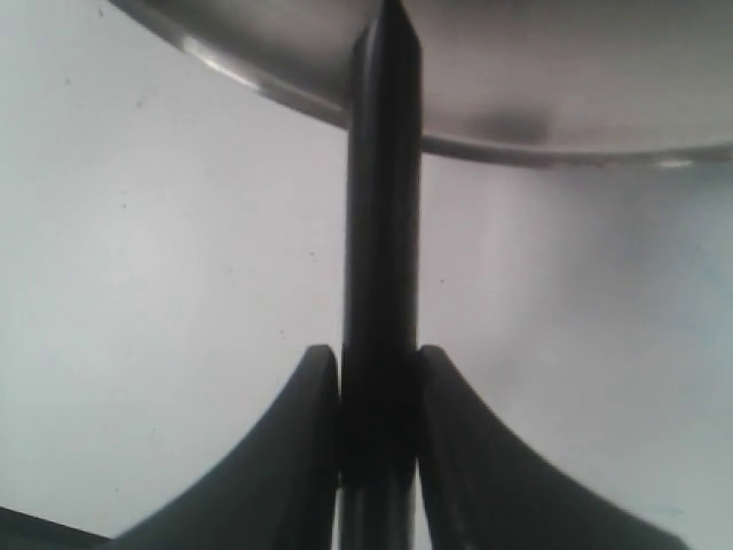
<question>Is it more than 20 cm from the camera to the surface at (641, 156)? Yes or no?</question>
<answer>No</answer>
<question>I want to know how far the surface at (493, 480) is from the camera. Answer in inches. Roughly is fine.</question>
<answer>About 3 in from the camera.</answer>
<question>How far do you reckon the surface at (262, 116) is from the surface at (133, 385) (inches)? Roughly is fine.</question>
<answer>Close to 4 in.</answer>
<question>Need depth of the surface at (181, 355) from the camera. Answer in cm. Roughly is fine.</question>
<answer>It's about 15 cm away.</answer>
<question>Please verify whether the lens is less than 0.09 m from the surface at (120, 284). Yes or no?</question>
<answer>No</answer>
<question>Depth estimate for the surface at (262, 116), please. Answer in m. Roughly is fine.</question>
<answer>Close to 0.12 m.</answer>
